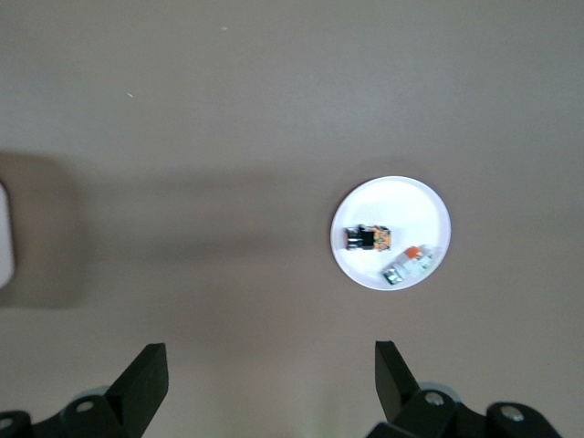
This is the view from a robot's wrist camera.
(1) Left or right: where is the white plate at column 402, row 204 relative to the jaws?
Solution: right
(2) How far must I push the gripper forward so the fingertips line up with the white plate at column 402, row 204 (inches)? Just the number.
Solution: 15.4
